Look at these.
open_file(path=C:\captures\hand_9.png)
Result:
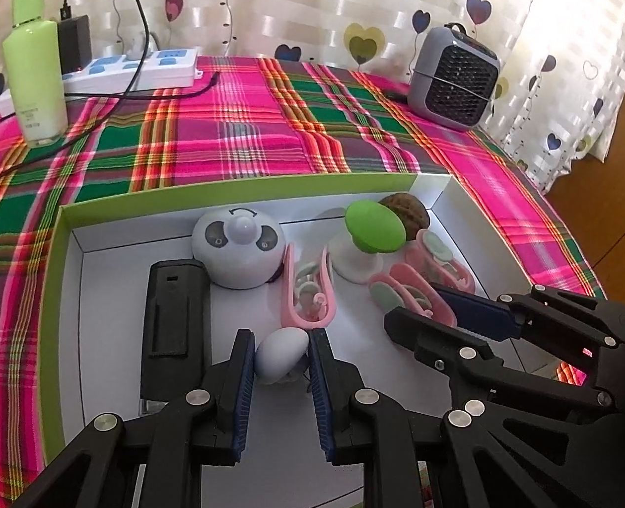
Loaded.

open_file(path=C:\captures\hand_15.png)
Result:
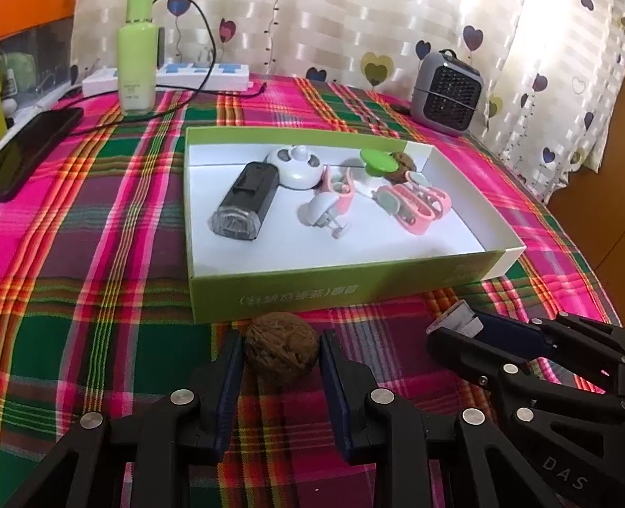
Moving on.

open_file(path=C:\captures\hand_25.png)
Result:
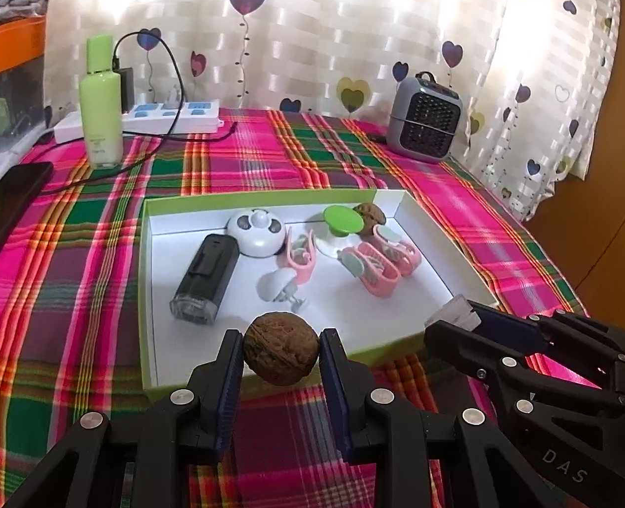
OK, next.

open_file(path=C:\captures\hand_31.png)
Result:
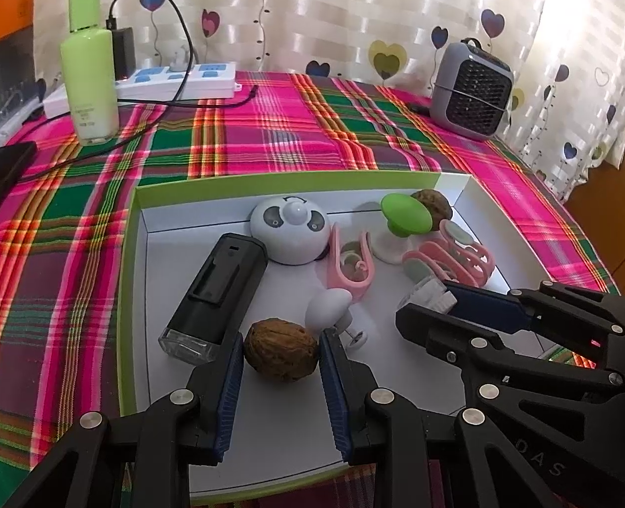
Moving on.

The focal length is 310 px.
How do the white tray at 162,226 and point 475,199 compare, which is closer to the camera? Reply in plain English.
The white tray at 162,226 is closer to the camera.
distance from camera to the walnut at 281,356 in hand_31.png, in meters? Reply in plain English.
0.106m from the camera.
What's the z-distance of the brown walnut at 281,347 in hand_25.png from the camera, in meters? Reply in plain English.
That's 0.107m.
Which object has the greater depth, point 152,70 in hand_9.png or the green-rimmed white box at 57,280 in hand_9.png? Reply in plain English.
It's point 152,70 in hand_9.png.
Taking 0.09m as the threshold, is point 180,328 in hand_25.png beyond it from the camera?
Yep
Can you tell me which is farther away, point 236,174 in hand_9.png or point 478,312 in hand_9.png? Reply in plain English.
Looks like point 236,174 in hand_9.png.
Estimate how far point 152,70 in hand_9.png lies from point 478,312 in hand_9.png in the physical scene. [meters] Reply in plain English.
Roughly 0.340m.
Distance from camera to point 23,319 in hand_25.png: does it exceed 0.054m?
Yep
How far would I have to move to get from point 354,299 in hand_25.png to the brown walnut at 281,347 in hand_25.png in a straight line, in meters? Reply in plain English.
Best guess: 0.122m.
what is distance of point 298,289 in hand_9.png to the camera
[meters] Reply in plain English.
0.134m or so.
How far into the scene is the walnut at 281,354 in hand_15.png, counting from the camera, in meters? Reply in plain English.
It's 0.106m away.
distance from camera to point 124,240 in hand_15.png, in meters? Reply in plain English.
0.161m or so.
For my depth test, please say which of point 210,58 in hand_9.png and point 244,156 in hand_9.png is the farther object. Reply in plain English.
The more distant is point 210,58 in hand_9.png.
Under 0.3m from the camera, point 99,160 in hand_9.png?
Yep
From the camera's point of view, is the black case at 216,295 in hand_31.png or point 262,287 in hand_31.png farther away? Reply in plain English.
My answer is point 262,287 in hand_31.png.
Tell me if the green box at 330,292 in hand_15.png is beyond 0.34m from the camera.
Nope
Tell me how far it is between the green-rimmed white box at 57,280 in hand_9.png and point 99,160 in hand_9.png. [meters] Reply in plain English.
Roughly 0.124m.
